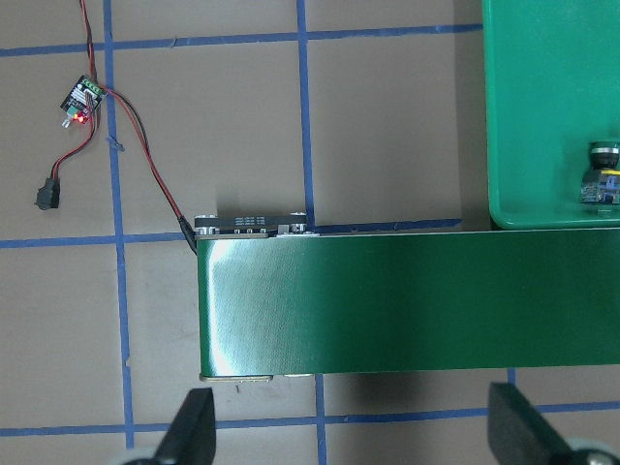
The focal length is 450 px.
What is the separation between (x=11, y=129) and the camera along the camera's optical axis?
1.833 ft

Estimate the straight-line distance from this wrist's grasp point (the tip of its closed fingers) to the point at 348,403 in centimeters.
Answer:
43.2

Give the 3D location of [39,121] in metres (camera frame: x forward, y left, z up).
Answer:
(0.558, 0.341, 0.141)

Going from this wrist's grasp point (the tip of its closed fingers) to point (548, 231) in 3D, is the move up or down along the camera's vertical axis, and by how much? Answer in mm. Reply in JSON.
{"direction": "up", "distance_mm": 61}

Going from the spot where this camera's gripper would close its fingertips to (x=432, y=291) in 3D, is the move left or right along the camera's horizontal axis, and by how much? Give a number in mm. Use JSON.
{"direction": "right", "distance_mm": 116}

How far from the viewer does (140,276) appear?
0.562m

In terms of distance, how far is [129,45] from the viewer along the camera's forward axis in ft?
1.826

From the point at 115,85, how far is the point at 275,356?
383mm

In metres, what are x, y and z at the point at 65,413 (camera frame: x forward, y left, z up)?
(0.565, 0.312, -0.226)

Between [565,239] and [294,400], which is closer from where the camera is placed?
[565,239]

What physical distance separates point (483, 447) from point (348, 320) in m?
0.261

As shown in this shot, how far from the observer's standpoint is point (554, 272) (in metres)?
0.481

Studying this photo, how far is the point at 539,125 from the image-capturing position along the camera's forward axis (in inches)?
21.81

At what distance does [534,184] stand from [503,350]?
211 millimetres

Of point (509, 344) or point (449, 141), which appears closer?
point (509, 344)

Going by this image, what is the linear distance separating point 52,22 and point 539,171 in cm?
63.1

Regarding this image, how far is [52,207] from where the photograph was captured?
0.555 metres

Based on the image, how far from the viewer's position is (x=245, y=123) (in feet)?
1.830

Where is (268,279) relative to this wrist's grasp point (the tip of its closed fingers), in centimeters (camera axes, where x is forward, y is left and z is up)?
(32.2, 6.0, 0.9)

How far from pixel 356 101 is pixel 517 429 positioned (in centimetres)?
48.5

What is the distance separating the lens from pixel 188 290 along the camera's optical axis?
0.562 m

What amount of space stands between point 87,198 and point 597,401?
0.686m

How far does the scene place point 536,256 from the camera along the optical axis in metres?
0.480

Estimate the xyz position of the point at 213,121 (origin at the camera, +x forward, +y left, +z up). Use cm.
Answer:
(55.8, 12.3, 14.0)

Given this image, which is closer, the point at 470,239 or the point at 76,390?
the point at 470,239
